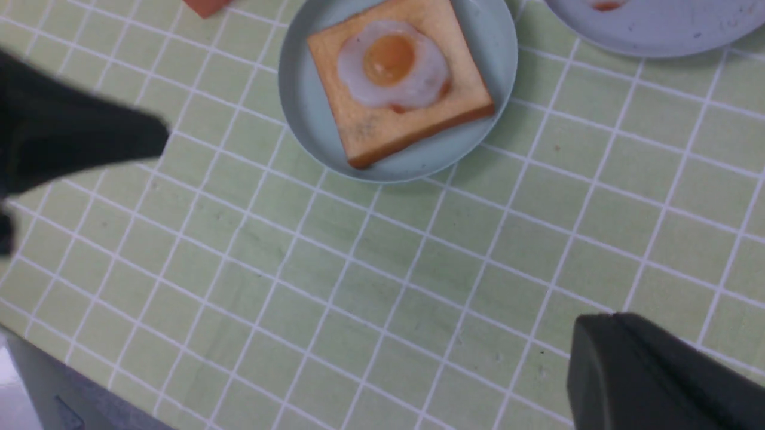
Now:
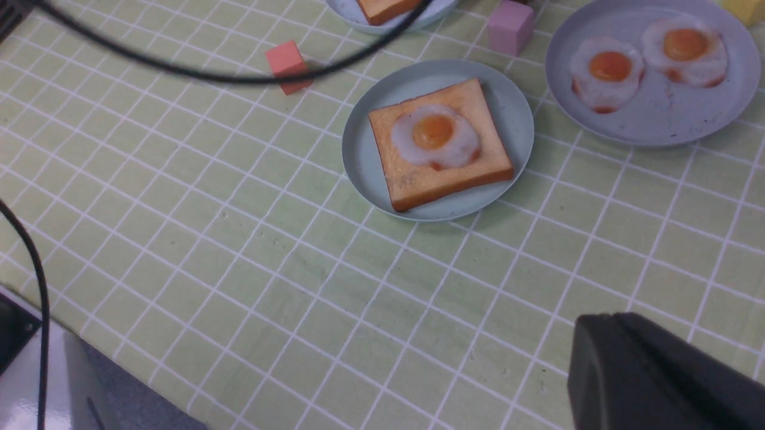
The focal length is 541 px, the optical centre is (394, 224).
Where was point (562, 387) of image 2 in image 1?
[562, 376]
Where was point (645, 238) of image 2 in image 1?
[661, 180]
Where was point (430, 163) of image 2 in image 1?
[390, 105]
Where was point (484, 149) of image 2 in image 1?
[456, 79]
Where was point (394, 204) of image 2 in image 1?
[352, 162]
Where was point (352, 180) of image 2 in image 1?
[297, 133]
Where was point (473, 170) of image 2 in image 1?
[444, 110]
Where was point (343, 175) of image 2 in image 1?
[286, 125]
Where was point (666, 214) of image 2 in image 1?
[687, 146]
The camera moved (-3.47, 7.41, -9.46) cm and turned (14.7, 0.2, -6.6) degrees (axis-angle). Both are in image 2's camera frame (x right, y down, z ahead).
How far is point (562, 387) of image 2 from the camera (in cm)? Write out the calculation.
Match in image 1: (562, 376)
Lens distortion: small
Corrected for the turn = (562, 376) rotated by (-14.7, -0.2, 6.6) degrees = (551, 562)
Shift in y = 562 - 387 = 175 px
Pixels from centre = 562 - 224 = 338 px
Depth = (focal length · move down - pixels from centre · move ahead) / shift = (541 · 7.41 - 338 · (-9.46)) / 175 = (4008.81 - (-3197.48)) / 175 = 7206.29 / 175 = 41.2 cm
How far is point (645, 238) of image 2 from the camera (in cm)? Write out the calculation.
Match in image 1: (661, 180)
Lens distortion: small
Corrected for the turn = (661, 180) rotated by (-14.7, -0.2, 6.6) degrees = (659, 351)
Shift in y = 351 - 238 = 113 px
Pixels from centre = 351 - 224 = 127 px
Depth = (focal length · move down - pixels from centre · move ahead) / shift = (541 · 7.41 - 127 · (-9.46)) / 113 = (4008.81 - (-1201.42)) / 113 = 5210.23 / 113 = 46.1 cm
